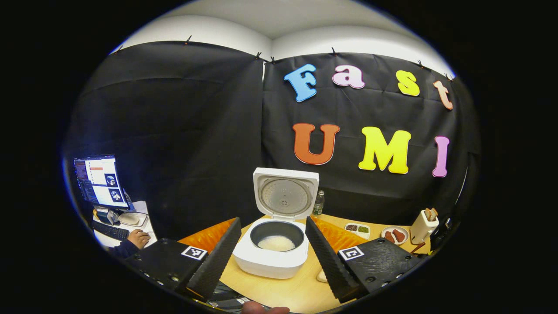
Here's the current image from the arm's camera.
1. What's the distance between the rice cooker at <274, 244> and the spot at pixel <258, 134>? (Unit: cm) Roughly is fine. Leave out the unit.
80
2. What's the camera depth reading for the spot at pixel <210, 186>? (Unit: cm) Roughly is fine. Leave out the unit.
79
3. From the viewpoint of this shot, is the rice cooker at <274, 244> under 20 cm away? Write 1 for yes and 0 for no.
0
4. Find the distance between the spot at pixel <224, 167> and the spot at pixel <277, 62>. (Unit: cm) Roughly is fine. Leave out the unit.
105
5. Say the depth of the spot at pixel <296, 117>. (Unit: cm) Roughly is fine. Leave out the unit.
90
